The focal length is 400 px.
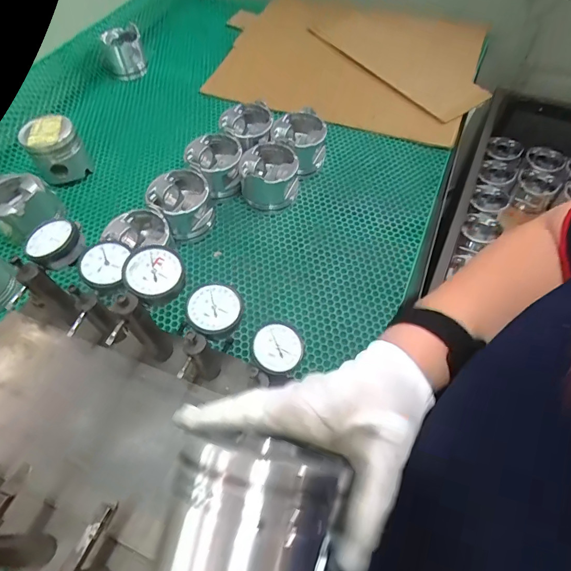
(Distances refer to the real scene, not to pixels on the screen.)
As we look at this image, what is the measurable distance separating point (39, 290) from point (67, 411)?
0.420ft

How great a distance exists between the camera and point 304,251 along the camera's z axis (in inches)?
27.80

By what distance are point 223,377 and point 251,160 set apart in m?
0.44

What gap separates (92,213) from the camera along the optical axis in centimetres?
78.7

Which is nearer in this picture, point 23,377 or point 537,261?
point 537,261

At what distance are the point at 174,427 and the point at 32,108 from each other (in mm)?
931

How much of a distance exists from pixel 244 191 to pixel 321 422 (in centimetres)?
58.2

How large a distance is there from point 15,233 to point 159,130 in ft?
1.47

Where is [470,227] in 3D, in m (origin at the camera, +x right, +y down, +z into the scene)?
(0.523, -0.164, 1.138)

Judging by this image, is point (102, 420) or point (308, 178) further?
point (308, 178)

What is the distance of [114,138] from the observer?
101.0cm

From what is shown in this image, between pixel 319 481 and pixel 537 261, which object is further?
pixel 537 261

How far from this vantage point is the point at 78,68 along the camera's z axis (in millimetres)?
1000

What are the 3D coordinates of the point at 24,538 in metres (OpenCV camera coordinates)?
(-0.210, 0.203, 0.320)

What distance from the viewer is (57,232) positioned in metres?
0.42

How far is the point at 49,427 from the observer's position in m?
0.41

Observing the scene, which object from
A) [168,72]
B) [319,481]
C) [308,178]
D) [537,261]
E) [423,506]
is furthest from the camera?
[168,72]

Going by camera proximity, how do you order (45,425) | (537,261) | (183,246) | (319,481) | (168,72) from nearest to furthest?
1. (319,481)
2. (537,261)
3. (45,425)
4. (183,246)
5. (168,72)

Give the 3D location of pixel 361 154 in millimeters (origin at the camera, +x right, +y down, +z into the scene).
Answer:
(169, -292, 896)

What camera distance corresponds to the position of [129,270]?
1.208 feet

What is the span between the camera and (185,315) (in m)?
0.39

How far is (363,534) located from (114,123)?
1.09m

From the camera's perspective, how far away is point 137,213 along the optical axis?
2.139 ft
